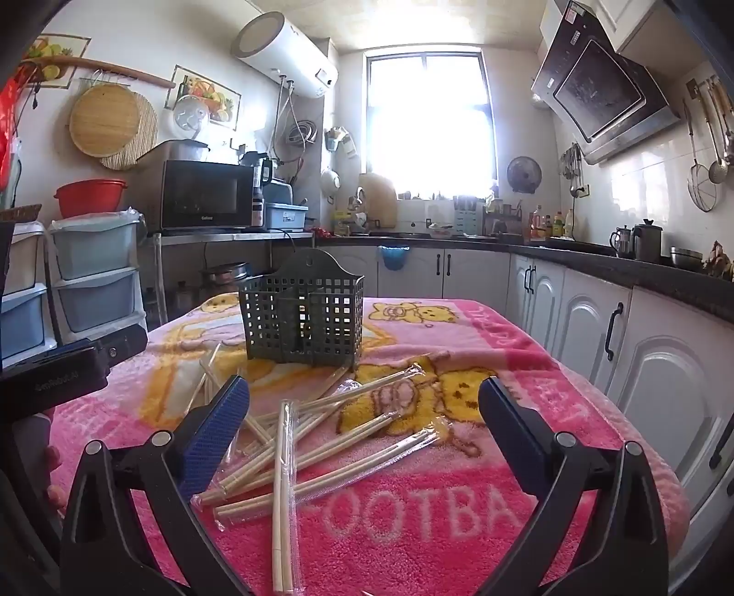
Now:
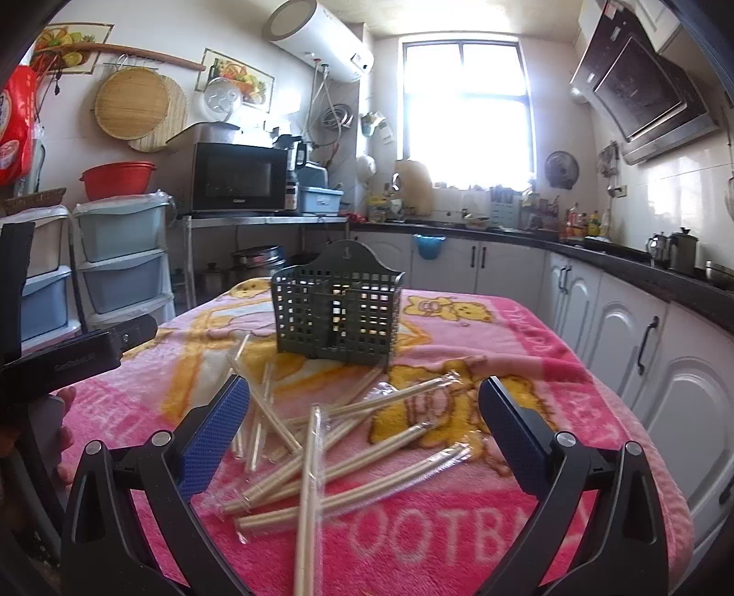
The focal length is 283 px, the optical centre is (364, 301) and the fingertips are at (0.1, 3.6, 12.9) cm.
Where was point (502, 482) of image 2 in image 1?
[471, 461]
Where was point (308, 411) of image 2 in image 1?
[278, 407]
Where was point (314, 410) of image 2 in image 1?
[284, 405]
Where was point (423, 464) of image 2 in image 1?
[391, 449]
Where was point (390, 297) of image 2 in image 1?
[352, 300]
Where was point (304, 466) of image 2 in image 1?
[276, 456]
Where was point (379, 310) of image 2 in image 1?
[343, 313]
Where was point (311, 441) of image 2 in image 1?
[282, 433]
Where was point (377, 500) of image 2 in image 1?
[348, 484]
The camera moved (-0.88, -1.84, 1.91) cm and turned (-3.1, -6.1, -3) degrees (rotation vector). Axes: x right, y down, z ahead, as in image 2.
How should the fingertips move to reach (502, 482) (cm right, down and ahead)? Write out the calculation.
In image 1: (471, 461)
Lens distortion: too large to triangulate
Estimated depth ≈ 17.7 cm
Right of the camera ≈ 11.4 cm
Down from the camera ≈ 14.9 cm
Offset = (right, down, depth) − fingertips = (11.4, 14.9, 17.7) − (0.1, 3.6, 12.9) = (11.3, 11.3, 4.8) cm
Would closing now pinch that exact spot? no
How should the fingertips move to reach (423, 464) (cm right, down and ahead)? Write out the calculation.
In image 1: (391, 449)
Lens distortion: too large to triangulate
Estimated depth ≈ 20.3 cm
Right of the camera ≈ 4.9 cm
Down from the camera ≈ 13.5 cm
Offset = (right, down, depth) − fingertips = (4.9, 13.5, 20.3) − (0.1, 3.6, 12.9) = (4.8, 9.9, 7.4) cm
Would closing now pinch that exact spot? no
